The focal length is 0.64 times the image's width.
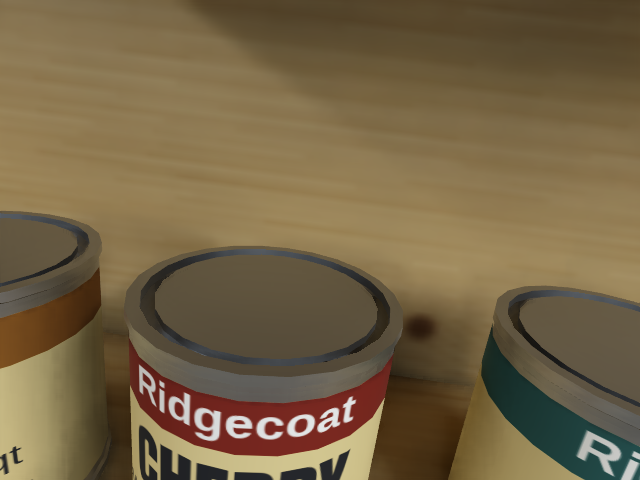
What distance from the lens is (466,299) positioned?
0.999 ft

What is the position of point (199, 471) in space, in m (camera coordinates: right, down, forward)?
(-0.039, 0.074, 0.134)

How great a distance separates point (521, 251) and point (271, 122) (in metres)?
0.192

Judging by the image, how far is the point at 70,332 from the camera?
0.175m

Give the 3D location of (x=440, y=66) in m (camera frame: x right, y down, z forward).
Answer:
(0.074, -0.107, 0.258)

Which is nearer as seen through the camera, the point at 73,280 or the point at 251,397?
the point at 251,397

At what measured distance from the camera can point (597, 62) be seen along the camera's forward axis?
25.1cm

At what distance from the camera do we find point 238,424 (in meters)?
0.126

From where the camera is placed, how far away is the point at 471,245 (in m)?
0.292

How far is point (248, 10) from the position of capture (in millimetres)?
256

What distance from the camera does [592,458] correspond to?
0.134 metres

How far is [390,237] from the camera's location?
294 mm

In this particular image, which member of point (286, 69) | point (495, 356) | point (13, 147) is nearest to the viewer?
point (495, 356)

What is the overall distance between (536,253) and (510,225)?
28mm

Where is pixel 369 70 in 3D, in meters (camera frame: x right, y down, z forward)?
(0.031, -0.106, 0.261)

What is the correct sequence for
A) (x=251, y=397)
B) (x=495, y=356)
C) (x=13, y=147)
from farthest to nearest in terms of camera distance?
(x=13, y=147), (x=495, y=356), (x=251, y=397)

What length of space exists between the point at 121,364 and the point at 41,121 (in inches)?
6.99

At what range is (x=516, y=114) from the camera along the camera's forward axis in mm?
263

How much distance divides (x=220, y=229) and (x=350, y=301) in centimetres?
15.7

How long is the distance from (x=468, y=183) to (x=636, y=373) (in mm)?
157

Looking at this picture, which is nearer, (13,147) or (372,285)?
(372,285)

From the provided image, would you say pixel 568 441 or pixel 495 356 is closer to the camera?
pixel 568 441

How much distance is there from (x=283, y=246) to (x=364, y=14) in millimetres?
158
